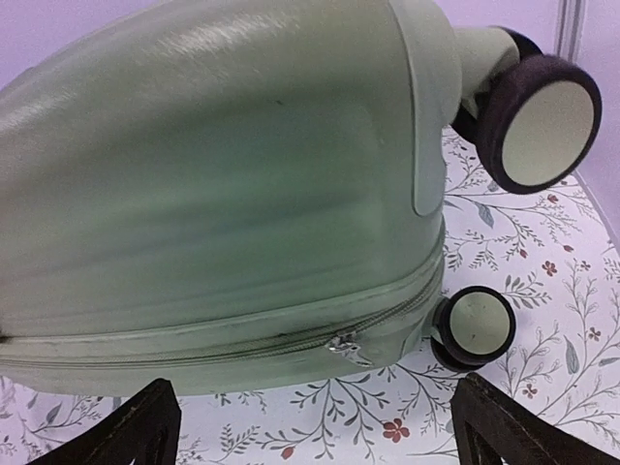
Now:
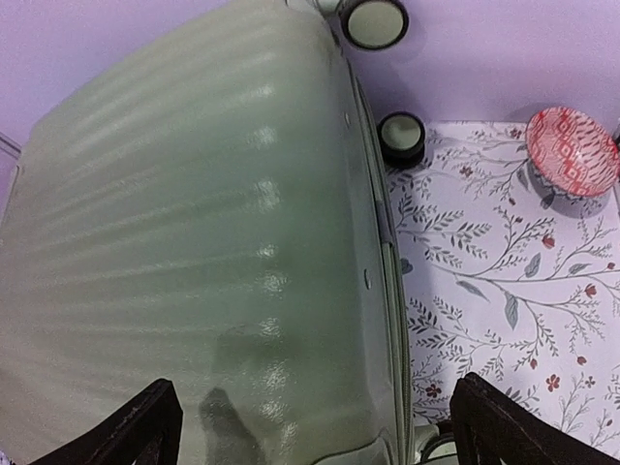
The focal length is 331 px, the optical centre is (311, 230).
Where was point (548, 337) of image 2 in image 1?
[528, 232]
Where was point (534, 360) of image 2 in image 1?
[522, 251]
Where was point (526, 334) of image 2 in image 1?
[506, 231]
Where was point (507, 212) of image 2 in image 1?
[460, 154]
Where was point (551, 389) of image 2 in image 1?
[551, 274]
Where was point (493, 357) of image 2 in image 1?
[481, 251]
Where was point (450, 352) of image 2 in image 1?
hidden
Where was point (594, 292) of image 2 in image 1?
[556, 199]
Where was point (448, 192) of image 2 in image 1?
hidden
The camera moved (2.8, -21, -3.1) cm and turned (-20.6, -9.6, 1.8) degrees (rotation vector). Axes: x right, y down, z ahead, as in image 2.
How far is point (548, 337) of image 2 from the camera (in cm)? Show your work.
In image 1: (528, 232)
Lens distortion: too large to triangulate
Depth ≈ 26.4 cm
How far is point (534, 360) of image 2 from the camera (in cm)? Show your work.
In image 1: (522, 251)
Lens distortion: too large to triangulate
Depth ≈ 26.1 cm
